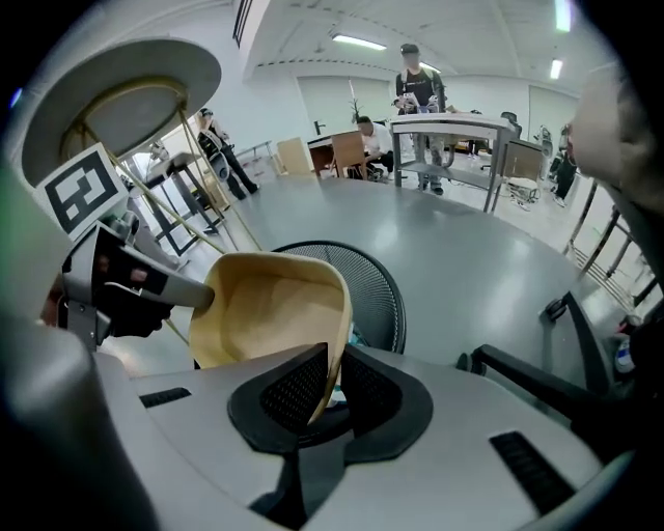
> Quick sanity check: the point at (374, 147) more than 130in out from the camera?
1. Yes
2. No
2
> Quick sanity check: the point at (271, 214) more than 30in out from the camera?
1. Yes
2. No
1
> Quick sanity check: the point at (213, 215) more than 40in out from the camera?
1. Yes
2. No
1
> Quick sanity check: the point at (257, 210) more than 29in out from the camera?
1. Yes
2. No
1
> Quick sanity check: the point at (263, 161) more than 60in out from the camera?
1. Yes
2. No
1
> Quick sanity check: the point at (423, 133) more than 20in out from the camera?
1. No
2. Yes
2
